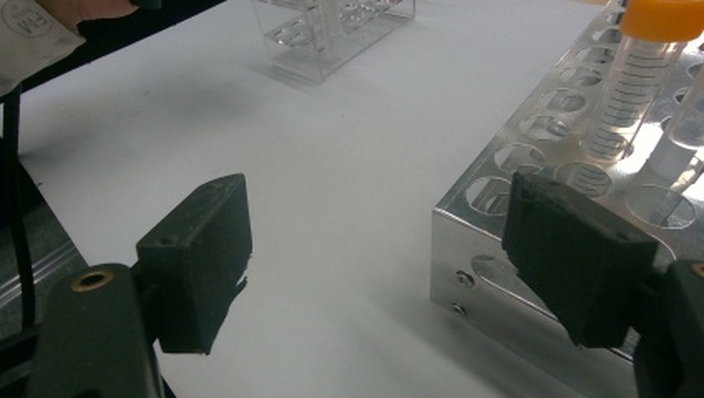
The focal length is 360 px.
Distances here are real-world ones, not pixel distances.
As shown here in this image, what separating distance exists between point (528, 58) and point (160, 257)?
0.353m

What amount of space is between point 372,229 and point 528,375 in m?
0.110

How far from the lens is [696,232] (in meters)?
0.113

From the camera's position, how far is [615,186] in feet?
0.422

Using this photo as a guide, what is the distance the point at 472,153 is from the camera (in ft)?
0.843

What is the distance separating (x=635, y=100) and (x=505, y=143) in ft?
0.147

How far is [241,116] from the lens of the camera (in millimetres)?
331

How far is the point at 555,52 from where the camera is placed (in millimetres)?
327

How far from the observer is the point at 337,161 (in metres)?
0.272

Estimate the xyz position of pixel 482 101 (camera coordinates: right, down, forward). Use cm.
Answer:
(10.7, -7.9, 29.3)

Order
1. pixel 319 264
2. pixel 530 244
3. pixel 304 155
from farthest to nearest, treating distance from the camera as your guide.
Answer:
pixel 304 155
pixel 319 264
pixel 530 244

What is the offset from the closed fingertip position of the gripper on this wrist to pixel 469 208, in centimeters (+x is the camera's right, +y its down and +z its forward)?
(3.4, -0.3, 2.0)

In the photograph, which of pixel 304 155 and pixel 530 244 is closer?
pixel 530 244

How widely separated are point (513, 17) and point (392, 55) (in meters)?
0.141

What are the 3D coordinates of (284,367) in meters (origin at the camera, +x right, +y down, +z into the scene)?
(-0.033, 0.083, 0.177)

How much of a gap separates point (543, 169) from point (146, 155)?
309 millimetres

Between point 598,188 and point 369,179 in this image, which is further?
point 369,179

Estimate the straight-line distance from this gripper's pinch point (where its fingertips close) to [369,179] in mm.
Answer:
143

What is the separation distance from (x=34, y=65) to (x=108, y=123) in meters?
0.085

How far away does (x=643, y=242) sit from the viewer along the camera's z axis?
6.6cm

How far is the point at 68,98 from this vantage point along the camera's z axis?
0.410 metres

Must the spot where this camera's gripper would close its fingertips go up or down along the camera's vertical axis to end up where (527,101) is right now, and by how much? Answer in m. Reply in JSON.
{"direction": "up", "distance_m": 0.052}

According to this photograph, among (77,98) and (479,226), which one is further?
(77,98)

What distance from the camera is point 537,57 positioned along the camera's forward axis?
0.325 meters

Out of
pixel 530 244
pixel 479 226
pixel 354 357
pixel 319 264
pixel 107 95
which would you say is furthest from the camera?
pixel 107 95

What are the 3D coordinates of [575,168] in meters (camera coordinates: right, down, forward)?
(0.086, -0.012, 0.137)

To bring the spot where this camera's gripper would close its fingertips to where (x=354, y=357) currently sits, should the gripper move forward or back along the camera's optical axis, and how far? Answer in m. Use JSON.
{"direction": "forward", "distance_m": 0.063}
